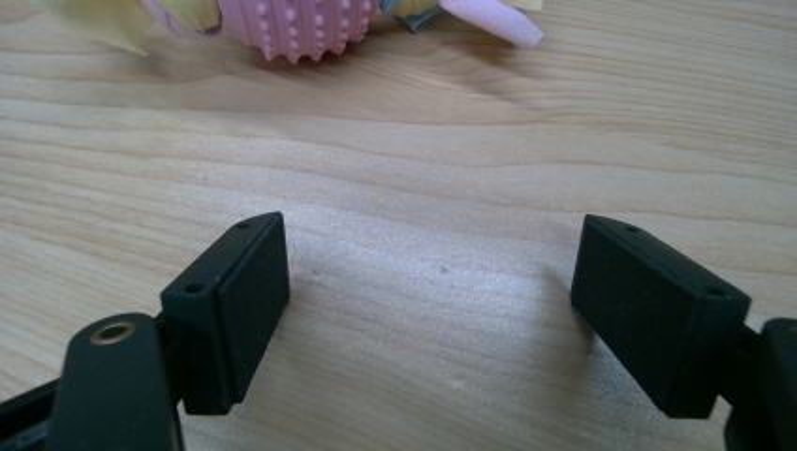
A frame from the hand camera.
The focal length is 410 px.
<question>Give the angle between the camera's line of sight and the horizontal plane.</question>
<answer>62 degrees.</answer>
